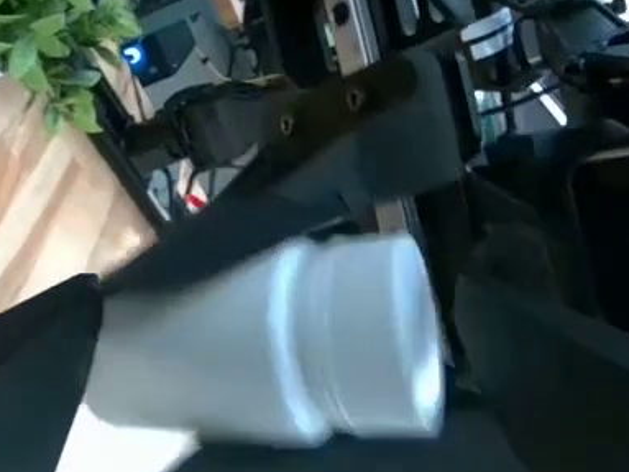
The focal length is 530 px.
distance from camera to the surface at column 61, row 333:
8.2 centimeters.
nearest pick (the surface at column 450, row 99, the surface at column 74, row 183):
The surface at column 450, row 99.
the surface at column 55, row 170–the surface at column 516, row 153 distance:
43.3 centimeters.
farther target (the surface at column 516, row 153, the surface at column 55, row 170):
The surface at column 55, row 170.
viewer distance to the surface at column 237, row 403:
9.6 centimeters.
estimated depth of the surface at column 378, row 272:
9.7 centimeters.
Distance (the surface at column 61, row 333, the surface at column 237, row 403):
3.3 centimeters.
